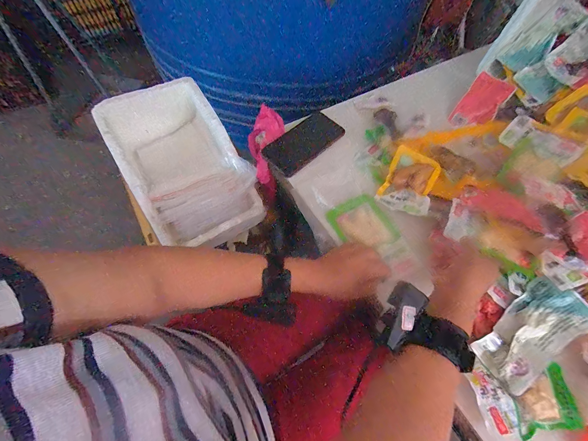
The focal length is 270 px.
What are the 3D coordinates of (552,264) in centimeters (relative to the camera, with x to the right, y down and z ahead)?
(35.0, 6.0, 36.7)

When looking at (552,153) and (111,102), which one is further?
(111,102)

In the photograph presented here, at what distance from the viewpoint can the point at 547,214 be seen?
1.322 feet

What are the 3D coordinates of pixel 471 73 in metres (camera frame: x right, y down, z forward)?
(0.403, -0.335, 0.613)

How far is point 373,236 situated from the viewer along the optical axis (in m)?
0.420

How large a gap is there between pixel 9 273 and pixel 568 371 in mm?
601

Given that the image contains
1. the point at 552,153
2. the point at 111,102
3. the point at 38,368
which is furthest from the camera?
the point at 111,102

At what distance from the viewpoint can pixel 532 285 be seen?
1.260 ft

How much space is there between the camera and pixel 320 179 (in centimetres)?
46.5

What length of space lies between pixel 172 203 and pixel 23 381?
15.83 inches

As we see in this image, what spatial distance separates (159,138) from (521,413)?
2.602 feet

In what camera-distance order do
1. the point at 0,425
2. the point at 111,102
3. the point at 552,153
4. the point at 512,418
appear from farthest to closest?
1. the point at 111,102
2. the point at 552,153
3. the point at 512,418
4. the point at 0,425

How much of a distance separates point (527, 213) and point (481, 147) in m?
0.158

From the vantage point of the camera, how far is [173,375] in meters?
0.239

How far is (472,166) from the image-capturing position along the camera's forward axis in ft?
1.553

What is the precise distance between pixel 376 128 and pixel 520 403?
463 millimetres

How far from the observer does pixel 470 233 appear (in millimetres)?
399

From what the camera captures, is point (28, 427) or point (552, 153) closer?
point (28, 427)

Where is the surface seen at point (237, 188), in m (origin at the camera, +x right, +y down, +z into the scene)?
(-0.113, -0.064, 0.543)

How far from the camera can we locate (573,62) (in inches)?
19.62

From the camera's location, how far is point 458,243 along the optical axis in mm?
393

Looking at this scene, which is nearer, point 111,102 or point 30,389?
point 30,389

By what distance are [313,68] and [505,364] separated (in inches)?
30.41
